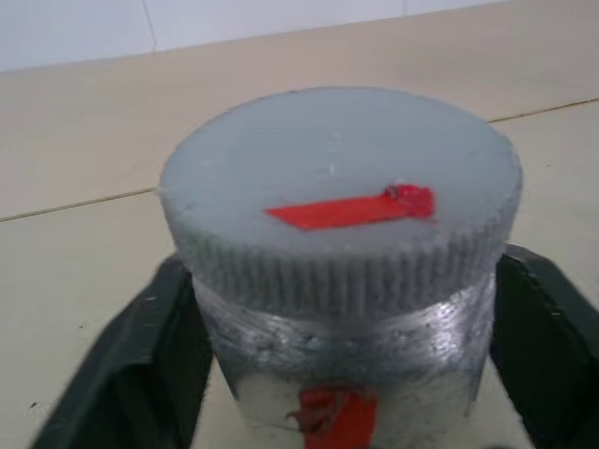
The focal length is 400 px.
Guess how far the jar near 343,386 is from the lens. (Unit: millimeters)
58 millimeters
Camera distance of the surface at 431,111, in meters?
0.069 meters
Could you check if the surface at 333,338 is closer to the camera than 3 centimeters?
No
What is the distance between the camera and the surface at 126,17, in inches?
20.2 inches
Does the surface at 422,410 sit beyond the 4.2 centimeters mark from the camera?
Yes
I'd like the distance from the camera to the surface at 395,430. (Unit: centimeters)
6.4 centimeters
